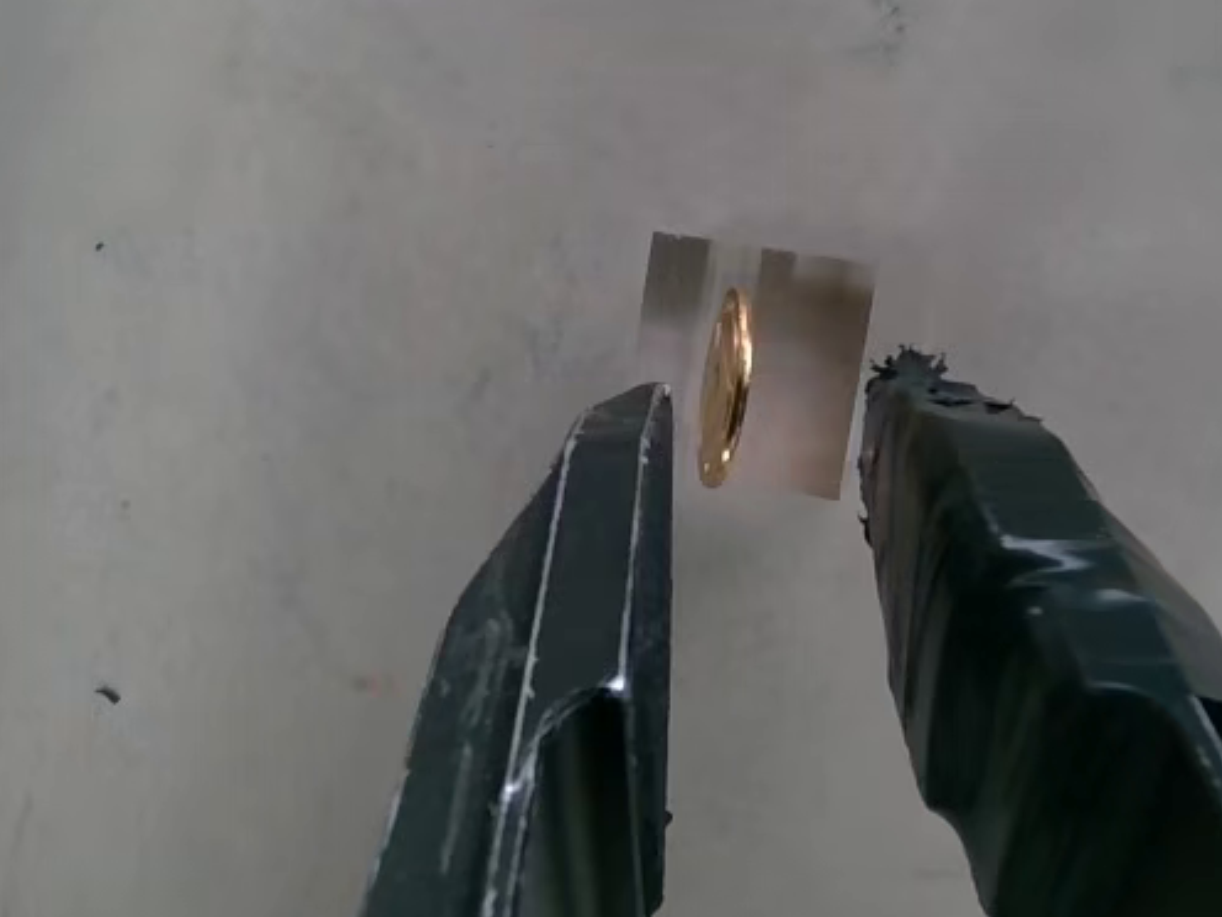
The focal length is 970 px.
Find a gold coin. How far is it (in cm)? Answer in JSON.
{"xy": [728, 366], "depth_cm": 12.2}
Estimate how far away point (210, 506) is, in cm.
14.9
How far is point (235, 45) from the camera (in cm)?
15.0
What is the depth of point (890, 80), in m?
0.13
